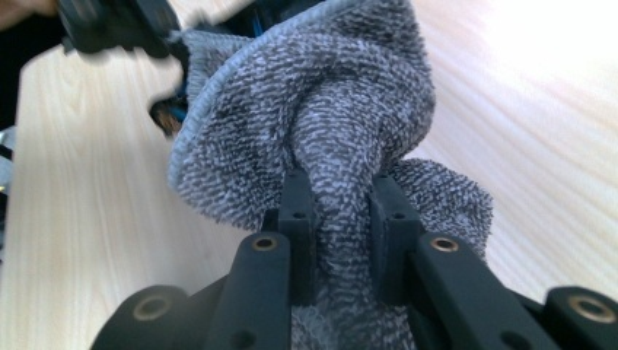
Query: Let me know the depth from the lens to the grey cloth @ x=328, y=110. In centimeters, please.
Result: about 9.4 centimeters
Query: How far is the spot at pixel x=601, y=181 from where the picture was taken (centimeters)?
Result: about 17.6 centimeters
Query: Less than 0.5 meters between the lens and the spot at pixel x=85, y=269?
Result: yep
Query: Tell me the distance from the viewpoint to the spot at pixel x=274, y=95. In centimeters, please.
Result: about 9.3 centimeters
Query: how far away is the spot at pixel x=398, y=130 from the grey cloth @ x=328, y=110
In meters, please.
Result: about 0.023 meters
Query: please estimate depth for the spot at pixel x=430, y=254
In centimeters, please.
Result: about 6.5 centimeters
